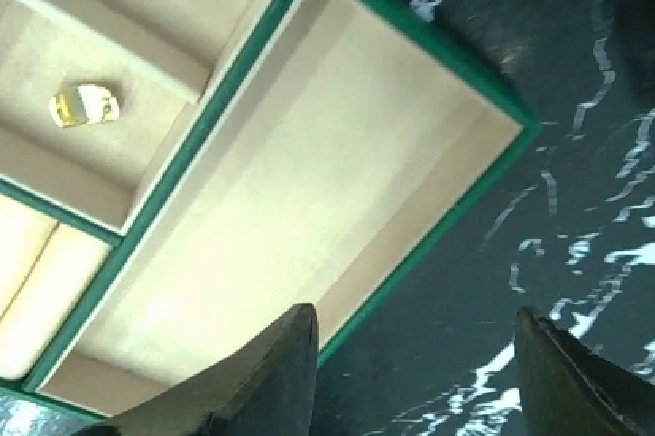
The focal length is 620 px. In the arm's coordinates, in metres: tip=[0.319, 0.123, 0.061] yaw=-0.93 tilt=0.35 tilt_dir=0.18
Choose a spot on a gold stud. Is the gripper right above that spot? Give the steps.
Gold stud: pixel (78, 103)
Going straight down, the gripper lands at: (395, 239)
Gap right in the picture ~ -0.076 m
Gap up in the picture ~ 0.043 m
Picture right, in the arm's axes = (cos(yaw), sin(yaw)) = (cos(-0.93), sin(-0.93)) = (0.598, -0.802)
Picture up, in the arm's axes = (-sin(yaw), cos(yaw)) = (0.802, 0.598)
Move = gap right * picture right + gap up * picture up = -0.076 * (0.598, -0.802) + 0.043 * (0.802, 0.598) = (-0.011, 0.087) m
New position = tip + move = (0.319, 0.123) + (-0.011, 0.087) = (0.308, 0.210) m
Distance to move = sqrt((-0.011)**2 + 0.087**2) = 0.088 m
Lined up (within 0.02 m)? 0.088 >= 0.02, so no
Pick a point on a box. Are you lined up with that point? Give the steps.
Box: pixel (300, 138)
Going straight down, the gripper lands at: (395, 239)
Gap right in the picture ~ -0.024 m
Gap up in the picture ~ 0.028 m
Picture right, in the arm's axes = (cos(yaw), sin(yaw)) = (cos(-0.93), sin(-0.93)) = (0.598, -0.802)
Picture up, in the arm's axes = (-sin(yaw), cos(yaw)) = (0.802, 0.598)
Move = gap right * picture right + gap up * picture up = -0.024 * (0.598, -0.802) + 0.028 * (0.802, 0.598) = (0.008, 0.036) m
New position = tip + move = (0.319, 0.123) + (0.008, 0.036) = (0.327, 0.159) m
Distance to move = sqrt(0.008**2 + 0.036**2) = 0.037 m
Lined up (within 0.02 m)? 0.037 >= 0.02, so no
